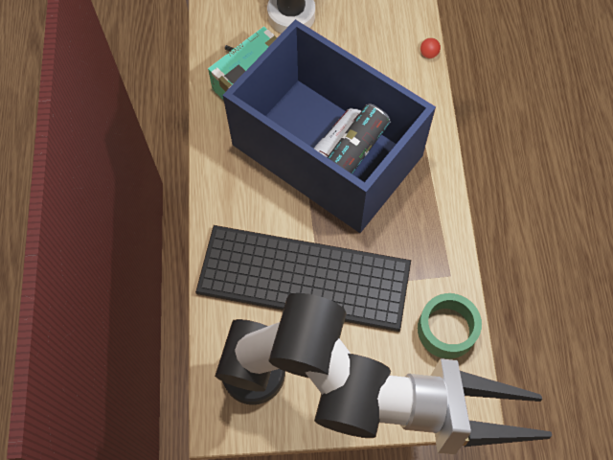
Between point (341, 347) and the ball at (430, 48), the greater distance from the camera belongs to the ball at (430, 48).
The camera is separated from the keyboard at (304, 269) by 4.5 feet.
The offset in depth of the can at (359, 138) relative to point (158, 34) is -4.2 feet.
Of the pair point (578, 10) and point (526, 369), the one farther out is point (578, 10).
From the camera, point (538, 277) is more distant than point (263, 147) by 2.9 feet.
